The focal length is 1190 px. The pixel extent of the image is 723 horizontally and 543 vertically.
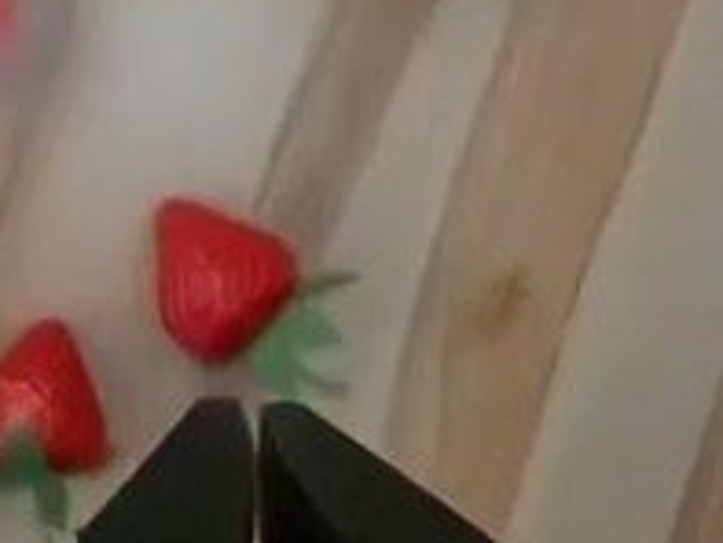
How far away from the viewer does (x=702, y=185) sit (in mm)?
293

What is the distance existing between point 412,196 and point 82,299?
0.076 metres

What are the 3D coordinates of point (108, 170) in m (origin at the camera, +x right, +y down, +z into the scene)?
(-0.052, -0.021, 0.239)

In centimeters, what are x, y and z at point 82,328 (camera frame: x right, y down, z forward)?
(-5.7, 1.2, 23.6)

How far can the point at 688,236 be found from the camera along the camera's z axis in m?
0.292

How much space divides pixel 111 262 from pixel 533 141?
0.100 m

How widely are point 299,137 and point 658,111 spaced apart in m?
0.088

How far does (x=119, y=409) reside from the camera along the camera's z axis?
23.9 cm

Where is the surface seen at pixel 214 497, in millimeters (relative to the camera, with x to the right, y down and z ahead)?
(-11, 16, 83)

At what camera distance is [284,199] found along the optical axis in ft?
0.830

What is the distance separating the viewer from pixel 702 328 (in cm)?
29.3

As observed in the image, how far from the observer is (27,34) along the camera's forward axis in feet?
0.763

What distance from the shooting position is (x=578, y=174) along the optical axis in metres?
0.280

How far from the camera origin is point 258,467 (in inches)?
3.64

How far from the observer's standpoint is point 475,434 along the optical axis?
271 millimetres

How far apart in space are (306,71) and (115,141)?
0.045 m

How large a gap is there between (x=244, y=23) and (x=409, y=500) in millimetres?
181
